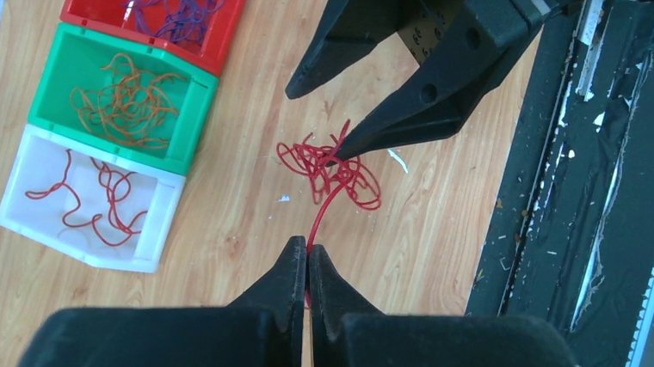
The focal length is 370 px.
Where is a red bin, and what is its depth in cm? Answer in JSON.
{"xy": [101, 11], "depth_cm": 44.6}
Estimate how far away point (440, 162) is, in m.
0.408
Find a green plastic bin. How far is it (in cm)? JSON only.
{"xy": [83, 51], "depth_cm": 43.7}
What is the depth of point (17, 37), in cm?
51.9
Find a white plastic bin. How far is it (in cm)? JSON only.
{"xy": [27, 216], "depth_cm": 43.0}
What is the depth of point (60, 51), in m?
0.416
